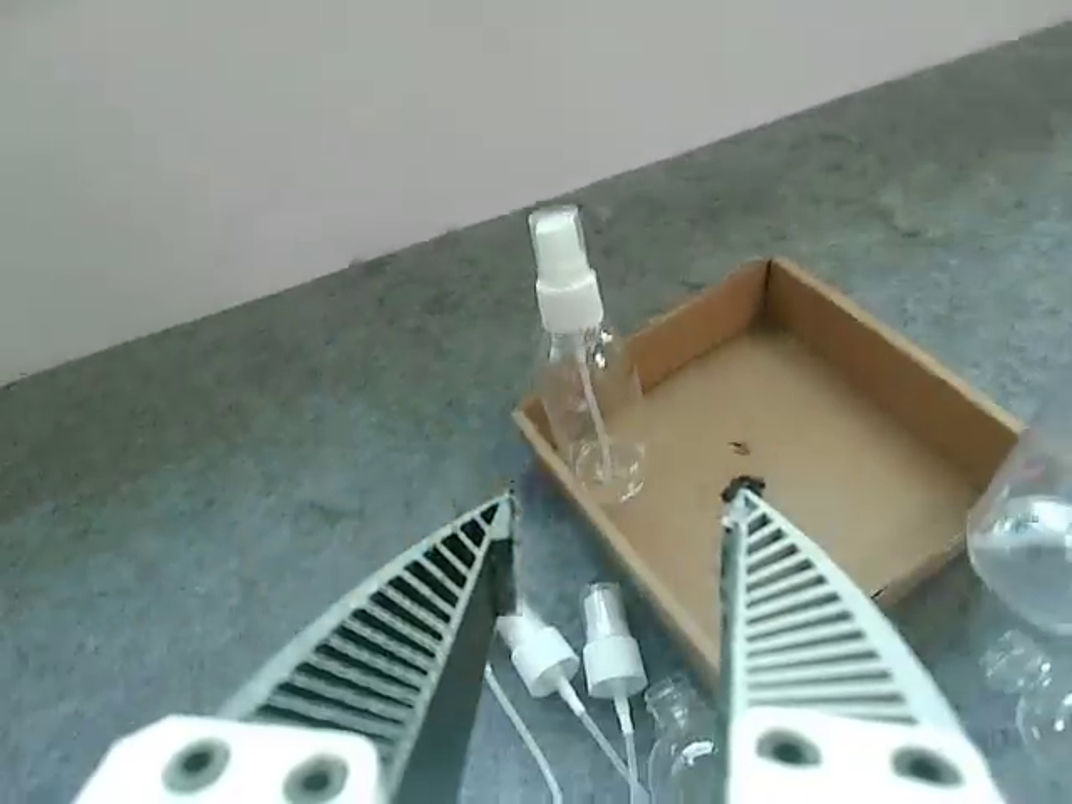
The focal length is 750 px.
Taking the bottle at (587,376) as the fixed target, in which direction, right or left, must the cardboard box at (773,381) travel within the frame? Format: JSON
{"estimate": "left"}
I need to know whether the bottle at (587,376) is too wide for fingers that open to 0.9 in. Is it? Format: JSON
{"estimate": true}
